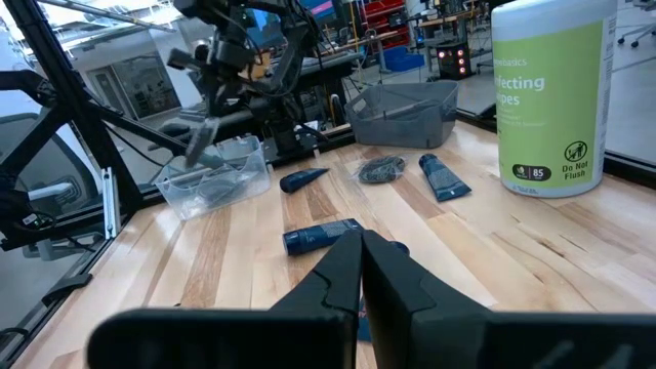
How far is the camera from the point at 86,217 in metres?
0.72

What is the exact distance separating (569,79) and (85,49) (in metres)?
5.41

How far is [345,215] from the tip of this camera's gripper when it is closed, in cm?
37.2

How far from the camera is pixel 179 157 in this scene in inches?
28.64

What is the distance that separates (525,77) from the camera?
1.130ft

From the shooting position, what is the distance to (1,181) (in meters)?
0.64

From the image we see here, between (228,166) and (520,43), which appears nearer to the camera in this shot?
(520,43)

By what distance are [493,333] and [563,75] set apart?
1.256ft

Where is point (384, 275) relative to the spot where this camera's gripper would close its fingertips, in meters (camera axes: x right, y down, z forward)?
(0.002, 0.002, -0.035)

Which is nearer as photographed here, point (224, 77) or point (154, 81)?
point (224, 77)

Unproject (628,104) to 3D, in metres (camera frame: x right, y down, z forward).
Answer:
(2.302, -0.627, 2.531)

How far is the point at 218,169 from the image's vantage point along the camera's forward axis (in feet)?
2.04

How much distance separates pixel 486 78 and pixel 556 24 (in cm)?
444.0

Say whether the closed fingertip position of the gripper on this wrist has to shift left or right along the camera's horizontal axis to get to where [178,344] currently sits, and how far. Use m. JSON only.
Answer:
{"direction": "left", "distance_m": 0.027}

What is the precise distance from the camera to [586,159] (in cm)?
36.5

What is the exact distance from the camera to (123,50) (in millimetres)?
4316

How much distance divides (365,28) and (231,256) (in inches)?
213.87

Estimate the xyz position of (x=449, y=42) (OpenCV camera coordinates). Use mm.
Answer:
(1686, -2006, 4638)

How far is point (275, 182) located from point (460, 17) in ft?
16.71

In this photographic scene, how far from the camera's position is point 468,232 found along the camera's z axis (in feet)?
1.23

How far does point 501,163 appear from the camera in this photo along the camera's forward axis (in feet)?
1.41

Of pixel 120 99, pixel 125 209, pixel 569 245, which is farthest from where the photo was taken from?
pixel 120 99

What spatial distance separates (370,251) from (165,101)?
520.1 cm

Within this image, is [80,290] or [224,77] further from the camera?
[224,77]

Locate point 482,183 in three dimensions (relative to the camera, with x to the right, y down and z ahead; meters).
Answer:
(0.213, -0.002, 0.463)

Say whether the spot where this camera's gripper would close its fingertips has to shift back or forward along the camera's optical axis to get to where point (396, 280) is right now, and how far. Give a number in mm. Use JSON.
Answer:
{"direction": "back", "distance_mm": 38}

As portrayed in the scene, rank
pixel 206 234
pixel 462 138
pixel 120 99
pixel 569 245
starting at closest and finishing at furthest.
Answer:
pixel 569 245
pixel 206 234
pixel 462 138
pixel 120 99
